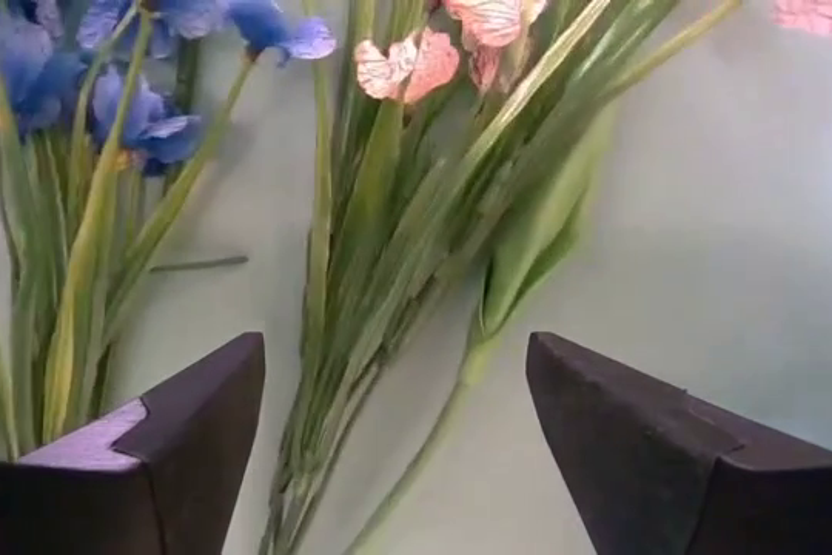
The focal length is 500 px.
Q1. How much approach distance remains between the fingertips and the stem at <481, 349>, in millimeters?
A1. approx. 32 millimeters

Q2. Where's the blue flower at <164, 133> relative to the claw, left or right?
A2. left

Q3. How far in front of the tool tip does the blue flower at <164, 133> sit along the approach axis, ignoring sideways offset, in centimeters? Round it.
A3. approx. 5 centimeters

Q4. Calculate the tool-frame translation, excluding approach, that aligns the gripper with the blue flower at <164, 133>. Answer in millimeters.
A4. 66 millimeters left; 43 millimeters up

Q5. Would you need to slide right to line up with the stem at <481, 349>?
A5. yes

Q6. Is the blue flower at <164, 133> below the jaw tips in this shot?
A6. no

